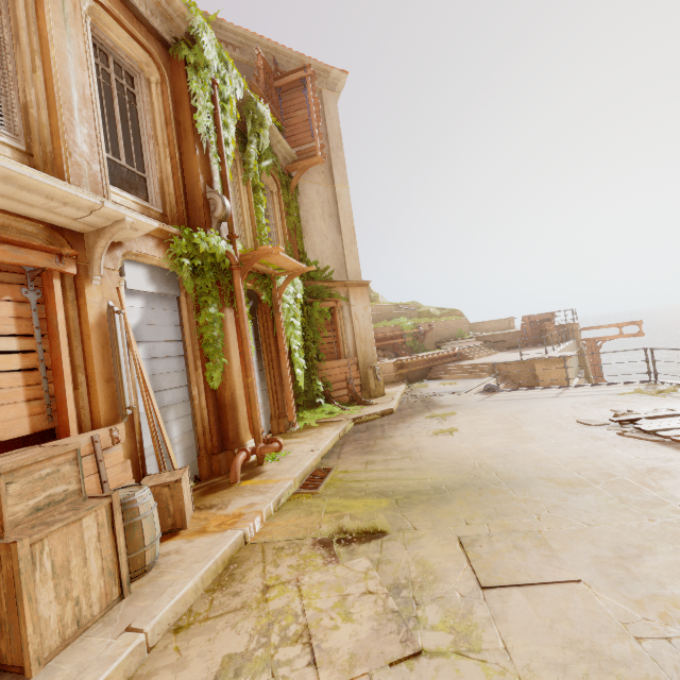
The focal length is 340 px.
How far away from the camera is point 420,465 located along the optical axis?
5961 millimetres

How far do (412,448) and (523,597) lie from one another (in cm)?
413

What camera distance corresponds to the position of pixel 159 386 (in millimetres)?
5684

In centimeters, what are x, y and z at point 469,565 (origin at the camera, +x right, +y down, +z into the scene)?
(124, 217, 327)

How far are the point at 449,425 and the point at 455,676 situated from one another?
6352 mm

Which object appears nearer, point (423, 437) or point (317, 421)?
point (423, 437)

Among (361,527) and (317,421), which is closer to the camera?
(361,527)

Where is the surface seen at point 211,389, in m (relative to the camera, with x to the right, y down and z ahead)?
(-2.48, 0.96, 6.59)

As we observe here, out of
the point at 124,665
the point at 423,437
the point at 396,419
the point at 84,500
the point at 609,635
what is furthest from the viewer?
the point at 396,419

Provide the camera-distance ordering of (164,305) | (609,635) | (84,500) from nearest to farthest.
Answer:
1. (609,635)
2. (84,500)
3. (164,305)

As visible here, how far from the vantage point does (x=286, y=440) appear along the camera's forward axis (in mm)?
8375

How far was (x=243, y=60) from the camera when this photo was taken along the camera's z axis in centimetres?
1163

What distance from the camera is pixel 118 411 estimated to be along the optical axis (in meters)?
4.62

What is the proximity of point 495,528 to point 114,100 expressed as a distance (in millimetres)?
8682

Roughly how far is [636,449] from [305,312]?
8866 mm

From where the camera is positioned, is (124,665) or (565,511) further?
(565,511)

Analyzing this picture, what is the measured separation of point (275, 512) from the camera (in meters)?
4.91

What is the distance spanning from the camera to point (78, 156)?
4.62m

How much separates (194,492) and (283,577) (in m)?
2.94

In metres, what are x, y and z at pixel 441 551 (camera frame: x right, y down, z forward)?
(1.05, 2.20, 3.53)

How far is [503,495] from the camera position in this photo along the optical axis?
14.8 feet

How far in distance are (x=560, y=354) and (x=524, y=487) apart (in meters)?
12.0

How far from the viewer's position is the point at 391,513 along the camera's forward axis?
445 centimetres
